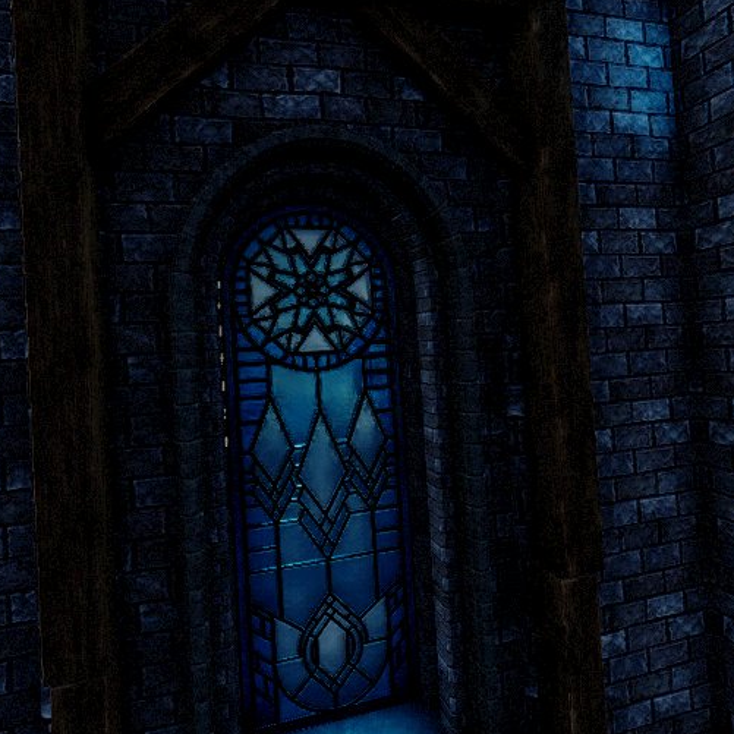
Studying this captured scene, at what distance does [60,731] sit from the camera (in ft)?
7.36

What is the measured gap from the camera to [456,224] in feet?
9.91

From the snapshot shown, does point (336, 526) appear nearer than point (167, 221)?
No

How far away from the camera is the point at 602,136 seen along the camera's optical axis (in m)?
3.65

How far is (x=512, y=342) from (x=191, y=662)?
277cm

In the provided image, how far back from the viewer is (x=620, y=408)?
3.76 metres

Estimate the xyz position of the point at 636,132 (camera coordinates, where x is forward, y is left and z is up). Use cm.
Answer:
(375, -211, 186)

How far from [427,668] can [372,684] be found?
0.42m

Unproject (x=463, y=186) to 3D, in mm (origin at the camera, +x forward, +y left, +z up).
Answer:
(3294, -672, 1284)

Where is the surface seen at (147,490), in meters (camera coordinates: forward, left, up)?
(2.71, 1.30, -0.71)

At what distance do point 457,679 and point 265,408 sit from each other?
221cm

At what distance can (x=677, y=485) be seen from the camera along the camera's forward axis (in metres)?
3.95

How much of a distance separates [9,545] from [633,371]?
4313 mm

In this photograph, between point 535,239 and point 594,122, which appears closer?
point 535,239

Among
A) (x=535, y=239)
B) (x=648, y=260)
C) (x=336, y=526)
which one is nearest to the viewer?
(x=535, y=239)

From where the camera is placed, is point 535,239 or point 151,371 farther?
point 535,239

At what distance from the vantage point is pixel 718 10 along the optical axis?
348cm

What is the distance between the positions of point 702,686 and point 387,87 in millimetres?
5131

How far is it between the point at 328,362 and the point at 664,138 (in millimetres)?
3243

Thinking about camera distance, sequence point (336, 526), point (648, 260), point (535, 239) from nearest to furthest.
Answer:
point (535, 239) < point (336, 526) < point (648, 260)

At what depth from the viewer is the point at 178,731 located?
111 inches

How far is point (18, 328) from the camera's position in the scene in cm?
246

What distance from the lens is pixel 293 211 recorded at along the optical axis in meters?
3.32
